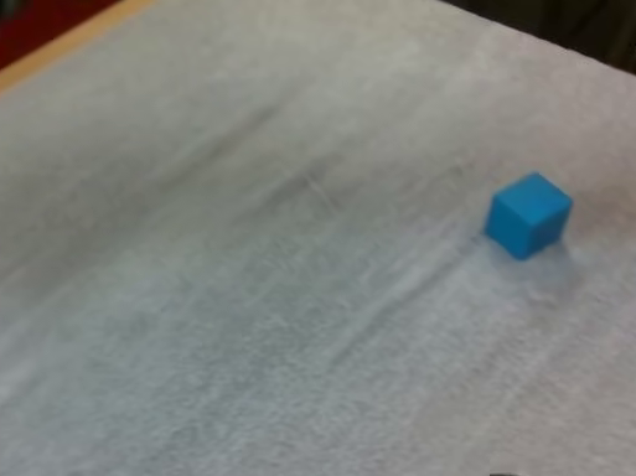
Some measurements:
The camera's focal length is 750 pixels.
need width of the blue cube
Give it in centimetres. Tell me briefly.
It's about 5.7 cm across.
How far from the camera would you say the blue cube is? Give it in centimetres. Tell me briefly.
Estimated at 52.4 cm.
